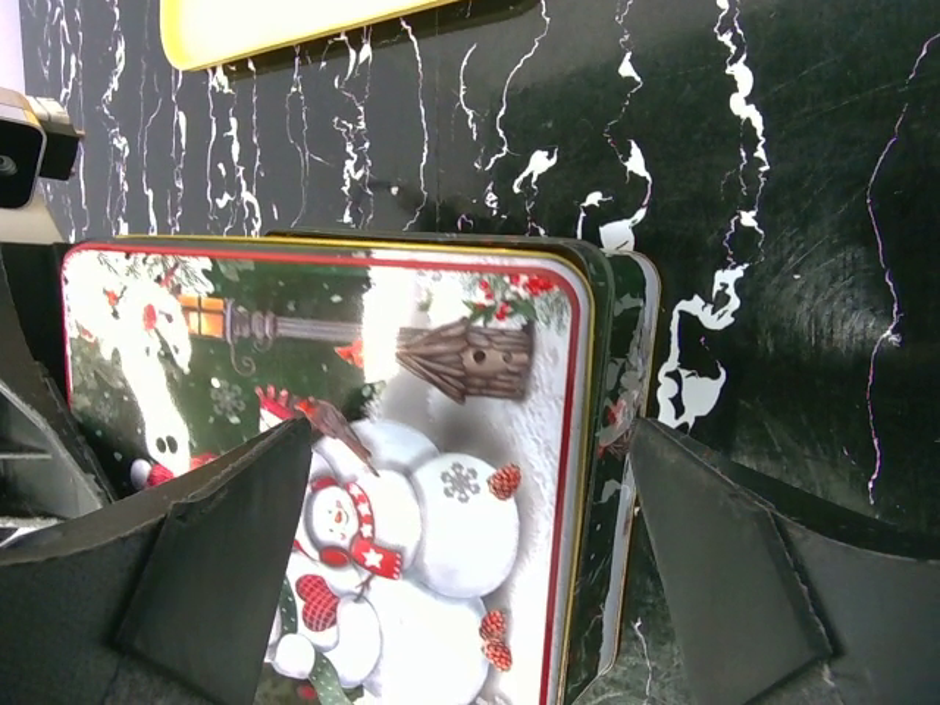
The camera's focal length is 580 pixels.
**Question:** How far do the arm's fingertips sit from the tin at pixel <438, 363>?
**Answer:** 2.0 cm

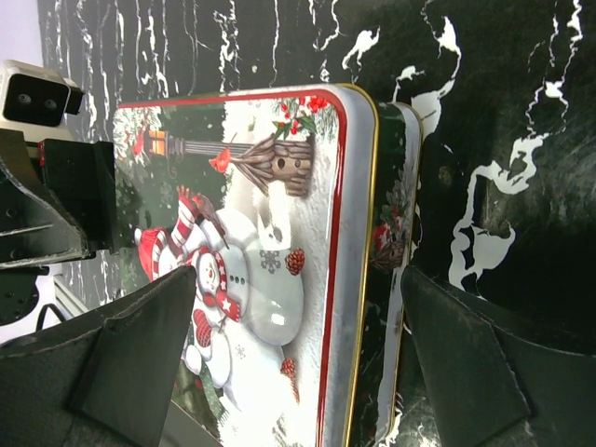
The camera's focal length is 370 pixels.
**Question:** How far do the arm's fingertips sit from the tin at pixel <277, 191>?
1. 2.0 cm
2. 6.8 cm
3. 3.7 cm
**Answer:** 3

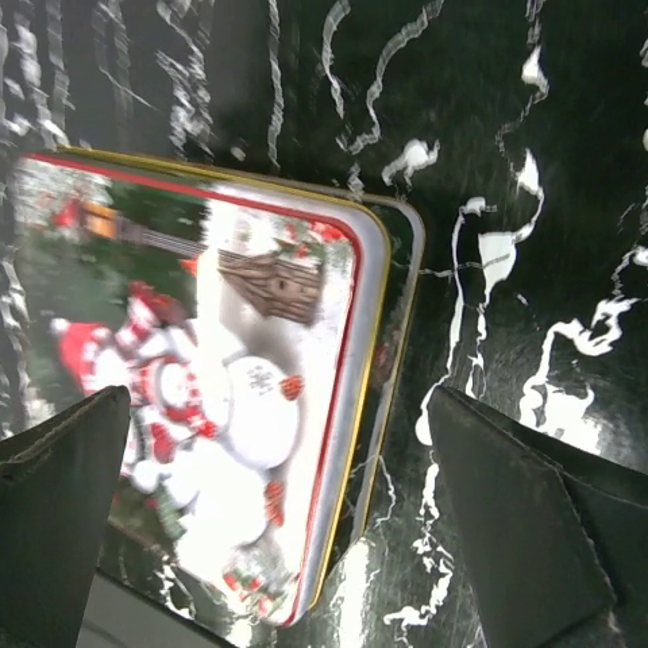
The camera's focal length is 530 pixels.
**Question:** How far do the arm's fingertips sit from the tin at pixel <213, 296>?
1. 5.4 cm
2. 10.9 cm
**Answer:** 1

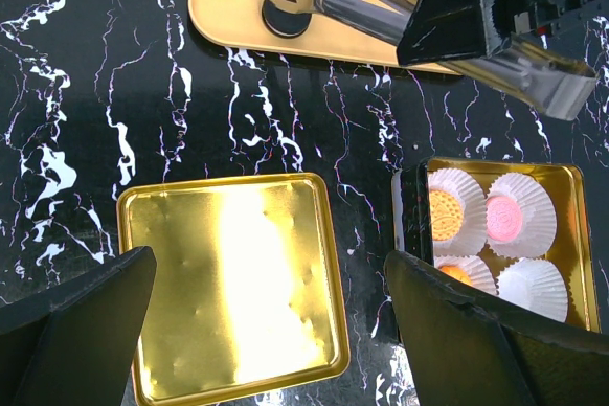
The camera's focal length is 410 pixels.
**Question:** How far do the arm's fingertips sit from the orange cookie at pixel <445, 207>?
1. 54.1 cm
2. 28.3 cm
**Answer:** 2

